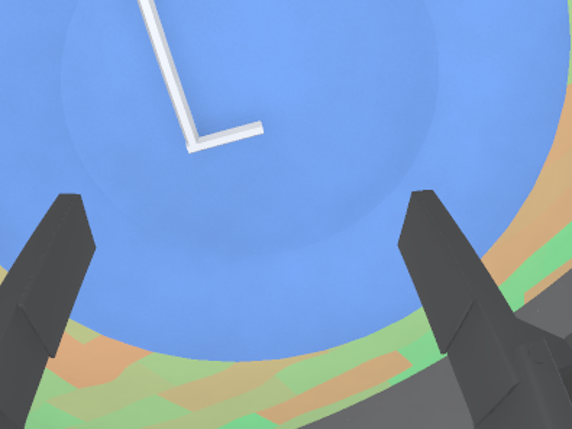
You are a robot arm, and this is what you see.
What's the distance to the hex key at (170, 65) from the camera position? Close to 111 millimeters.
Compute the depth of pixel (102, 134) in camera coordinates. Depth: 124 millimeters.
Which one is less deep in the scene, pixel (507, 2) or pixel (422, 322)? pixel (507, 2)
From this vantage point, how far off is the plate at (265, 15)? The camera is 111 millimeters from the plate at (265, 15).
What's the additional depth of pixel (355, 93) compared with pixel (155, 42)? By about 24 millimeters.
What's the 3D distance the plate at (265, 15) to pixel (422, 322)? Around 185 millimeters.
